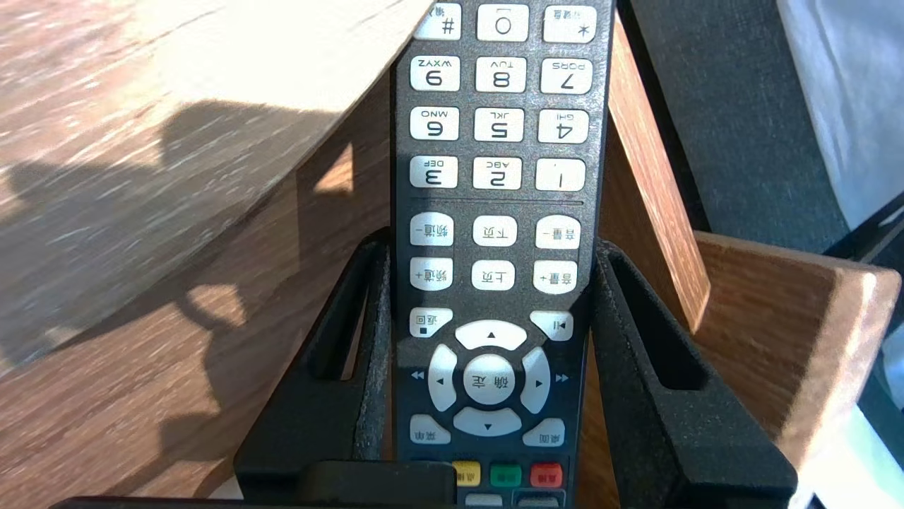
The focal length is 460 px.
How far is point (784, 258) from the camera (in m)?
0.136
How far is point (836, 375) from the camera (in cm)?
12.0
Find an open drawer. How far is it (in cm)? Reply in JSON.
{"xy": [777, 317], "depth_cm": 13.5}
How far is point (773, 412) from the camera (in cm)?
12.9
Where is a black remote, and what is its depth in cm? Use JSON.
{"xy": [495, 141], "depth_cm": 9.0}
